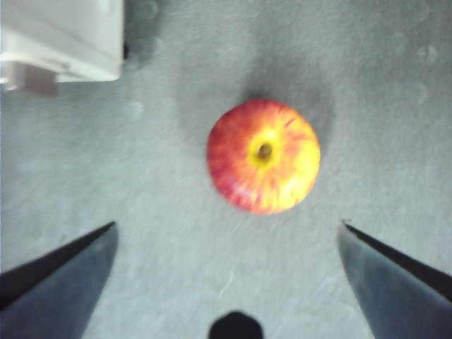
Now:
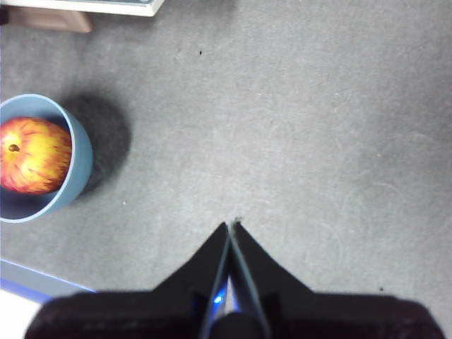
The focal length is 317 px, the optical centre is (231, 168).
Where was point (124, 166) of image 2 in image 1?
out of view
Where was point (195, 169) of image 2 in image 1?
out of view
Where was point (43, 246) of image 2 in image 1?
out of view
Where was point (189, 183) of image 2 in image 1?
out of view
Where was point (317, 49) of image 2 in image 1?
[191, 224]
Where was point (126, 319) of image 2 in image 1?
on the gripper
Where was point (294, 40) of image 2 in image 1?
[164, 215]
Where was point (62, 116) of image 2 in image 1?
out of view
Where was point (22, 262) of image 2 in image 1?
out of view
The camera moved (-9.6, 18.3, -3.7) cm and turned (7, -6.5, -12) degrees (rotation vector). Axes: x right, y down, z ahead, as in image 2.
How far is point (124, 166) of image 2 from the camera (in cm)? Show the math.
Match in image 1: out of view, so can't triangulate
Estimated depth ≈ 33.1 cm
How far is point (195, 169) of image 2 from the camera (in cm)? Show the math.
Match in image 1: out of view, so can't triangulate
Estimated depth ≈ 31.1 cm
